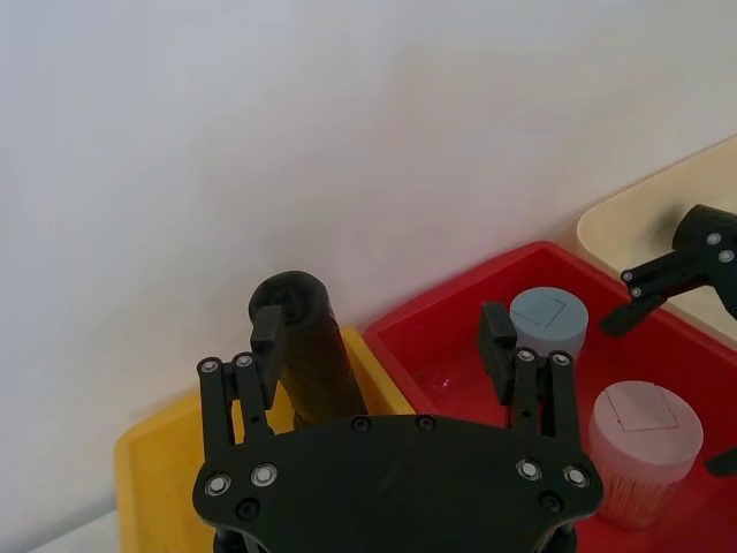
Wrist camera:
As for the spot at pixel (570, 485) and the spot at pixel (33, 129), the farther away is the spot at pixel (33, 129).
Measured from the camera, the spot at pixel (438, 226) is 33.8 cm away.
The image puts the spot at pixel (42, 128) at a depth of 20.0 cm.
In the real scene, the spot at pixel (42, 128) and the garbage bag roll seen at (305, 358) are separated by 16.0 cm, point to point.
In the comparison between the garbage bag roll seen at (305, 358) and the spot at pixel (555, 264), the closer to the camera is the garbage bag roll seen at (305, 358).
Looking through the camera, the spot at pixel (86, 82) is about 19.9 cm away.
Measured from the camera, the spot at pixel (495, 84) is 30.3 cm away.
